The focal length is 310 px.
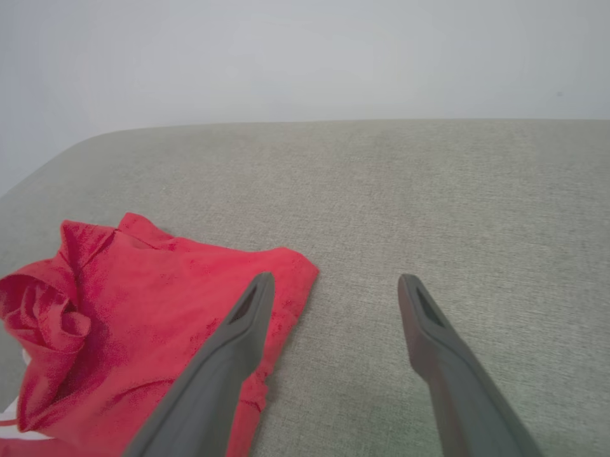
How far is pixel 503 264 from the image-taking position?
7.78 inches

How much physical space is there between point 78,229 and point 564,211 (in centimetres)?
37.0

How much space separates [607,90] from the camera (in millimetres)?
418

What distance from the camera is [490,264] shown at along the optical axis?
0.656 ft

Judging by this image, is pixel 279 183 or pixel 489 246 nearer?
pixel 489 246

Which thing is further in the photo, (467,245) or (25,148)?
(25,148)

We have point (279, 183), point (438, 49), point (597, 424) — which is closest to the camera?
point (597, 424)

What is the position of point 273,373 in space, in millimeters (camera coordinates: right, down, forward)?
(-19, 90, 194)

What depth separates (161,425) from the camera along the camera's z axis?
59mm

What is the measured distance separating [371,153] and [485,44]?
299mm

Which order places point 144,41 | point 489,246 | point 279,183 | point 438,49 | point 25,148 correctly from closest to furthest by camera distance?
point 489,246 → point 279,183 → point 438,49 → point 144,41 → point 25,148

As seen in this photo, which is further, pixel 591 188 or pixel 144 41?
pixel 144 41

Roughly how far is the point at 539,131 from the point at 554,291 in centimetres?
21.0

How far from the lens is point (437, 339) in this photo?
0.076 metres

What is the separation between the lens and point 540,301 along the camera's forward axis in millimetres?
176

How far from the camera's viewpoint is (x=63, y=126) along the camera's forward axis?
86.0 cm

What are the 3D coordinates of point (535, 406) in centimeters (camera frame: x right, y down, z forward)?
(11.6, 9.0, 14.5)

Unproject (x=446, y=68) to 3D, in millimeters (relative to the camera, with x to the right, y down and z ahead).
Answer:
(225, -256, 476)

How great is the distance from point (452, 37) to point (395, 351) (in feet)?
1.568

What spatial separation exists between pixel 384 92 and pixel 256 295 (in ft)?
1.747

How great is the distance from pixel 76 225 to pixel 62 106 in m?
0.783

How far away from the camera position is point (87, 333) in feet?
0.616

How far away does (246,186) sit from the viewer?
331 mm
